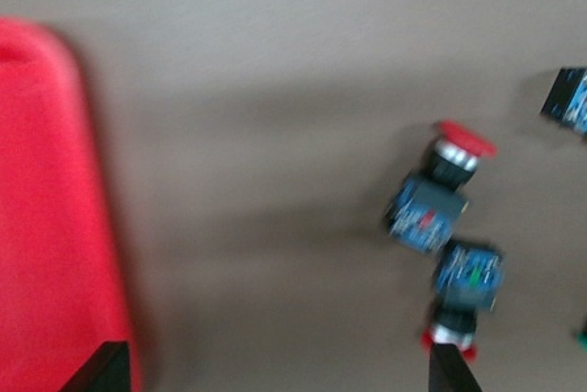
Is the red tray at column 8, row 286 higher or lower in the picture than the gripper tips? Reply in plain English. The red tray at column 8, row 286 is higher in the picture.
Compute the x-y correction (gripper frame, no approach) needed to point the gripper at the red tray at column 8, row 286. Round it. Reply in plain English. Go 19 cm to the left and 4 cm down.
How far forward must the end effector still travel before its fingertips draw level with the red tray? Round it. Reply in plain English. Approx. 17 cm.
